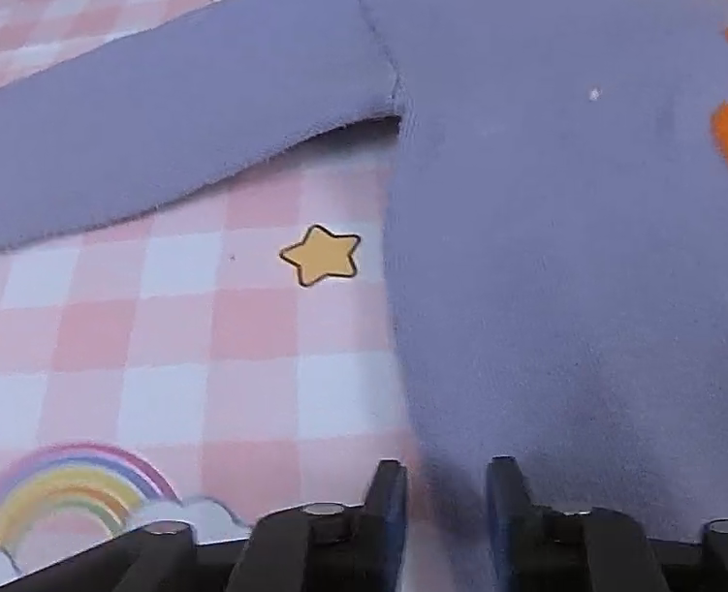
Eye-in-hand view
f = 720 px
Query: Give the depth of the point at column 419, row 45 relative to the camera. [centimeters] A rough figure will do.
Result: around 29 centimeters
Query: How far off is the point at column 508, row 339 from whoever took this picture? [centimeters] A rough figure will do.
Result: around 19 centimeters
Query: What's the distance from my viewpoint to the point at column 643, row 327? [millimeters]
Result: around 187 millimeters
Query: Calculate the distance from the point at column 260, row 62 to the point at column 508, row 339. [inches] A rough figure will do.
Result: around 7 inches
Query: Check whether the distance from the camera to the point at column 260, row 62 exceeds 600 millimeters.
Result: no
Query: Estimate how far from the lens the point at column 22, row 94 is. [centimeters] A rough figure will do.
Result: around 30 centimeters
